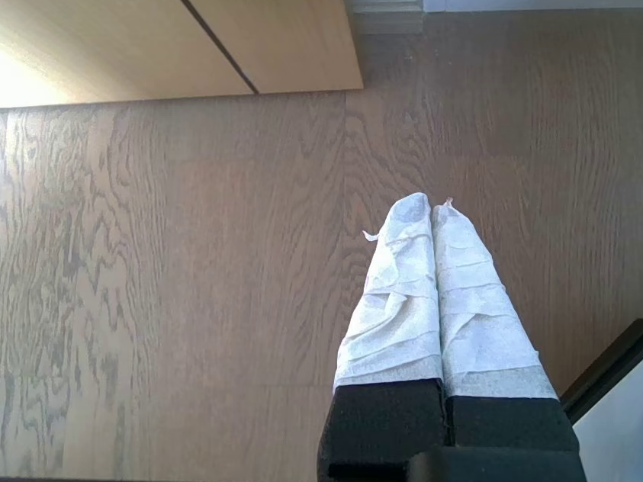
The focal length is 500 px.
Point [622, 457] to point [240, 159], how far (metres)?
0.591 metres.
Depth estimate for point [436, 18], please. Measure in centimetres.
71.3 centimetres.
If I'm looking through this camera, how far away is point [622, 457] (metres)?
0.391 metres.
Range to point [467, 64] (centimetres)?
70.1 centimetres.
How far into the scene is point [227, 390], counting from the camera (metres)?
0.712 metres.
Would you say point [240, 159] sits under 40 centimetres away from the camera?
No.
